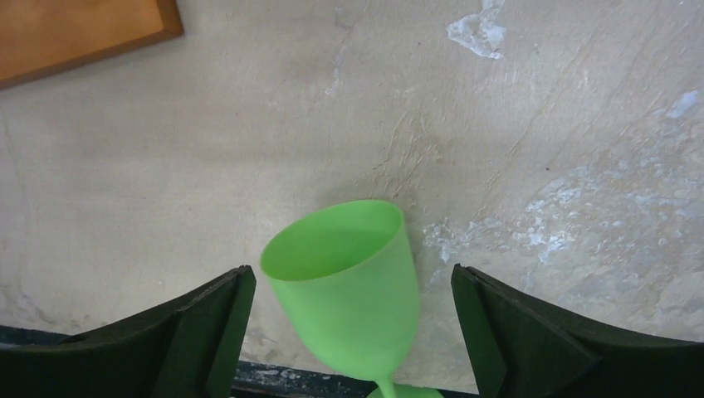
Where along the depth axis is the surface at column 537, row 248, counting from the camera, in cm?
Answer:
Depth: 22.4 centimeters.
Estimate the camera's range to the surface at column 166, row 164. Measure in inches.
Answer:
About 10.5 inches from the camera.
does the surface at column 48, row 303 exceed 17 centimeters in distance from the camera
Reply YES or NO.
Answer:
YES.
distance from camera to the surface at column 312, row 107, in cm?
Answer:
23.0 centimeters from the camera.
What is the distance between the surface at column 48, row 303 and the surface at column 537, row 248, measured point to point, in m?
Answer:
Approximately 0.430 meters.
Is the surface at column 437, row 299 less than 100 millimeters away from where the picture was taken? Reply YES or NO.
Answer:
NO.
